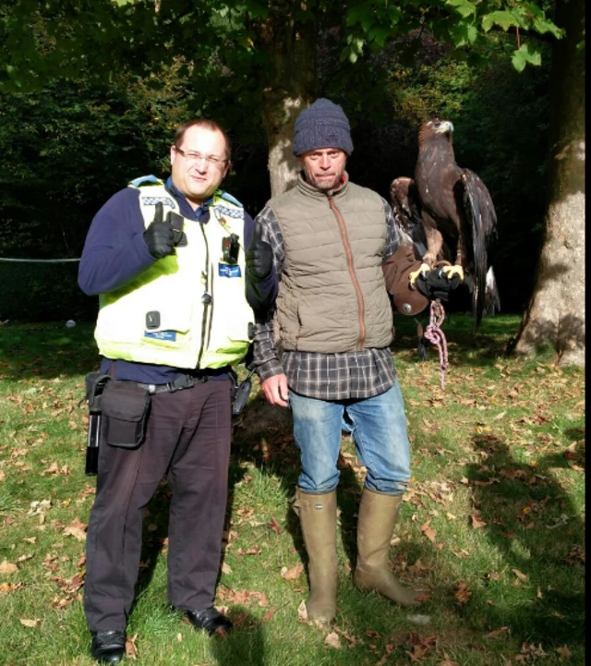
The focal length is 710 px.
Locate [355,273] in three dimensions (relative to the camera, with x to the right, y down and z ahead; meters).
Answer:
(0.26, -0.26, 3.10)

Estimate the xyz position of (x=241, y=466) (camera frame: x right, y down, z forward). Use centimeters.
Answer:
(-39, 97, 517)

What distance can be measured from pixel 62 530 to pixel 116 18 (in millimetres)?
4883

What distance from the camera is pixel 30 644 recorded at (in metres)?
3.19

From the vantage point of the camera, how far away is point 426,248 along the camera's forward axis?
3877mm

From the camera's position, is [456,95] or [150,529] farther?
[456,95]

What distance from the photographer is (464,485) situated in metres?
5.14

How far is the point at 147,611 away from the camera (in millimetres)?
3342

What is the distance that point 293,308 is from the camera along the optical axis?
3139 mm

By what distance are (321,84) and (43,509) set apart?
976 centimetres

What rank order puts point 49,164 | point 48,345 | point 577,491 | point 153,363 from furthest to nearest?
point 49,164
point 48,345
point 577,491
point 153,363

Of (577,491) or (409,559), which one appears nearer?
(409,559)

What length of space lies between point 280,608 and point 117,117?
14594 millimetres

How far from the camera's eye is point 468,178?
11.5 ft

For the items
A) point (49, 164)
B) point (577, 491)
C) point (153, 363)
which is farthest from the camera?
point (49, 164)

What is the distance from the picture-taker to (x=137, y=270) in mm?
2727

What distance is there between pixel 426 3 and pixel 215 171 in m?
2.81

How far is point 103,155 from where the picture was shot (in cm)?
1620

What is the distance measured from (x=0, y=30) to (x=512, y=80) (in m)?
12.4

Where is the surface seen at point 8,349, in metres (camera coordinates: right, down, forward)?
(-4.49, 0.26, 11.16)

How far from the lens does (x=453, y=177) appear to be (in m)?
3.64

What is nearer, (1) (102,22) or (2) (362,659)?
(2) (362,659)

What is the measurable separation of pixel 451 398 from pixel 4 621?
16.9ft
